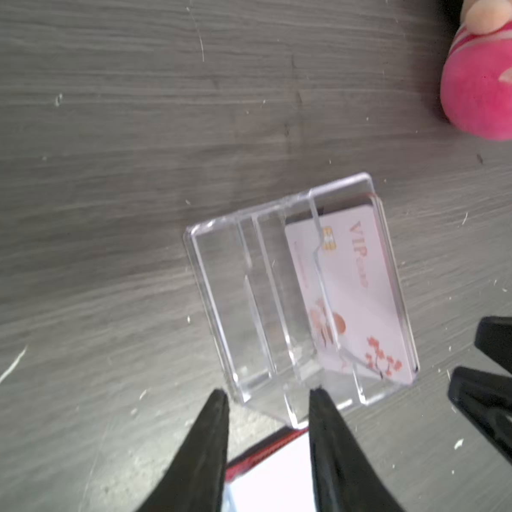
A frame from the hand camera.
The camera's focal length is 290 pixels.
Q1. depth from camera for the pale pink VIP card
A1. 14.2 centimeters

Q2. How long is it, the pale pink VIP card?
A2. 8.4 centimeters

